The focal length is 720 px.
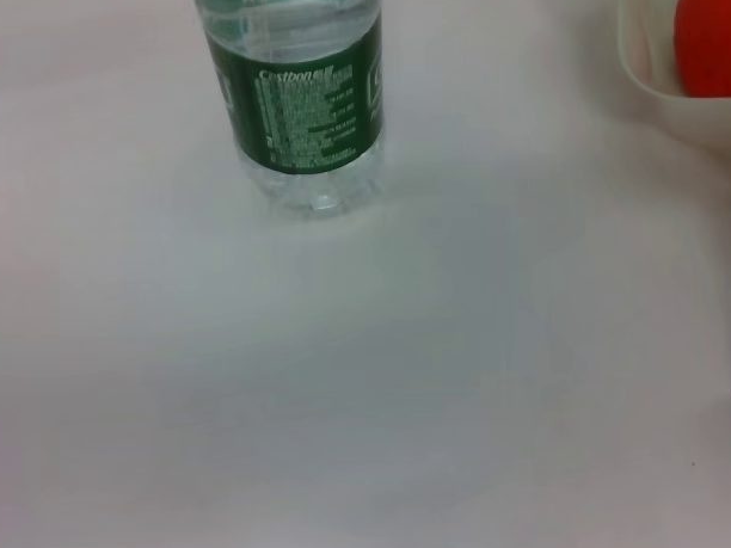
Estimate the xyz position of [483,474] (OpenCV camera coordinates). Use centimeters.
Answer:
(3.8, 6.5, 23.2)

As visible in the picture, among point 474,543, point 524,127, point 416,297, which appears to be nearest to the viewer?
point 474,543

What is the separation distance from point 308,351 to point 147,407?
0.058 metres

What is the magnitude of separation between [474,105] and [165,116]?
0.446 feet

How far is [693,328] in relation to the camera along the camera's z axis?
0.257m

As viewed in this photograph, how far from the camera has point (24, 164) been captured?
30.9 cm

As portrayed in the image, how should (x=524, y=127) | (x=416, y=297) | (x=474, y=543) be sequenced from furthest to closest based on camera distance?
(x=524, y=127) → (x=416, y=297) → (x=474, y=543)

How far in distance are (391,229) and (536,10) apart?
14.6cm

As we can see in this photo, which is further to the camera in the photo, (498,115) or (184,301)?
(498,115)

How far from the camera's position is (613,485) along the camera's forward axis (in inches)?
9.02

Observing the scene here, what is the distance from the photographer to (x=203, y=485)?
0.770 feet

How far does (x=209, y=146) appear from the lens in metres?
0.311

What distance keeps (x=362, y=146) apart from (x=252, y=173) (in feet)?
0.149

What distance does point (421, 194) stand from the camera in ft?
0.964

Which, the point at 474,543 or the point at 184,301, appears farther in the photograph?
the point at 184,301

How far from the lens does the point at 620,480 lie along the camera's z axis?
0.230m

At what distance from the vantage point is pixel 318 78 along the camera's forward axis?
22.8cm

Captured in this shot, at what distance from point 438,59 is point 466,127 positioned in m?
0.043

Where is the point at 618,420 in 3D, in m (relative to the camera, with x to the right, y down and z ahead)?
(0.084, 0.049, 0.240)

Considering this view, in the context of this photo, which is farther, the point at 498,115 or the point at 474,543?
the point at 498,115

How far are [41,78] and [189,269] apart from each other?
131 mm

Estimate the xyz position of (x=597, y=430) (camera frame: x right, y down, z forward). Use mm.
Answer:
(77, 52, 239)

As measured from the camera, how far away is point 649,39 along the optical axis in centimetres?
31.7
